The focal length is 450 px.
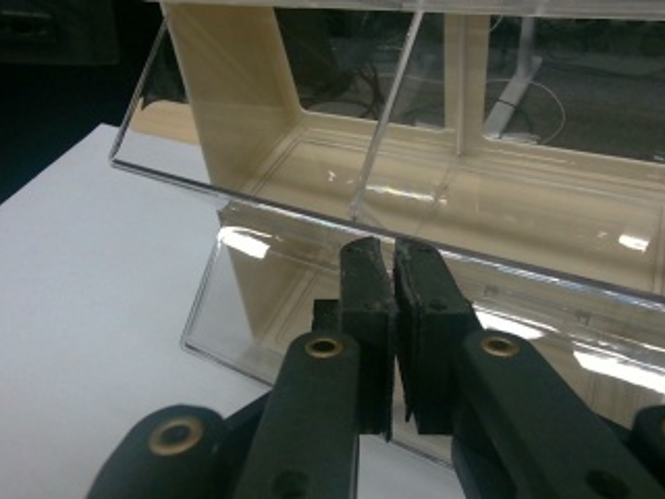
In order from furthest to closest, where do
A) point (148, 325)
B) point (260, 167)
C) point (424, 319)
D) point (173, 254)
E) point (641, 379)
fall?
point (173, 254)
point (148, 325)
point (260, 167)
point (641, 379)
point (424, 319)

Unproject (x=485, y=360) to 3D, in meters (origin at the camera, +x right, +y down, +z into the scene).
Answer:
(0.023, 0.017, 0.067)

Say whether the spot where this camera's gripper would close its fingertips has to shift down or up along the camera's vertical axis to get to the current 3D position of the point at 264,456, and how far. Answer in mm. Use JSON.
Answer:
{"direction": "down", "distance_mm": 17}

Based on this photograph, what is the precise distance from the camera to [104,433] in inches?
13.82

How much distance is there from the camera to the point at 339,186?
285 millimetres

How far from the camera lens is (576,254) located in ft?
0.722

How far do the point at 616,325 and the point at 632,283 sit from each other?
2.1 centimetres

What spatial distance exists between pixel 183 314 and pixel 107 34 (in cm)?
28.4

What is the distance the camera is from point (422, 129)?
0.283 metres

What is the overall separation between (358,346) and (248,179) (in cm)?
24.4

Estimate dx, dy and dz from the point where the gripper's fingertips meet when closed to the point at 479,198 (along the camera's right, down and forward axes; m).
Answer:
(0.071, -0.035, 0.142)

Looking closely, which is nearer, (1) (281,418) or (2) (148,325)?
(1) (281,418)

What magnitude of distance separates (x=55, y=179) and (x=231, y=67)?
0.436 m

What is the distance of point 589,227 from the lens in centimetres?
22.7

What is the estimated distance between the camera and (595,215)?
0.231m

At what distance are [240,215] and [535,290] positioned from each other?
177 millimetres

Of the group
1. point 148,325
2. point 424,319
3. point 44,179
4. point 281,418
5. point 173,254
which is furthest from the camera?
point 44,179

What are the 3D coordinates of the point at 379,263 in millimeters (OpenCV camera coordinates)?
(10, 3, 99)

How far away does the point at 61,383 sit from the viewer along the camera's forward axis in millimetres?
387

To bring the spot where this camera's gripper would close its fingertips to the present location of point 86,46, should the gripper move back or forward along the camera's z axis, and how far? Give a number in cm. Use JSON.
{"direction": "forward", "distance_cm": 5.1}

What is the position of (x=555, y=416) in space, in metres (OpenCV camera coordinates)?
(0.028, 0.021, 0.055)

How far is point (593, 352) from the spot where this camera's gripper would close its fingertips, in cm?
15.6

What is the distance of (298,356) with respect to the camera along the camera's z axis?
7.0cm

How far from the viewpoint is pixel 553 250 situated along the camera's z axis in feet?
0.735

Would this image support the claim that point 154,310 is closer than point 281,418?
No

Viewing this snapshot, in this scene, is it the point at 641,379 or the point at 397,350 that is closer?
the point at 397,350

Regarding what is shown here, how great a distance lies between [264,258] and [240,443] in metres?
0.283
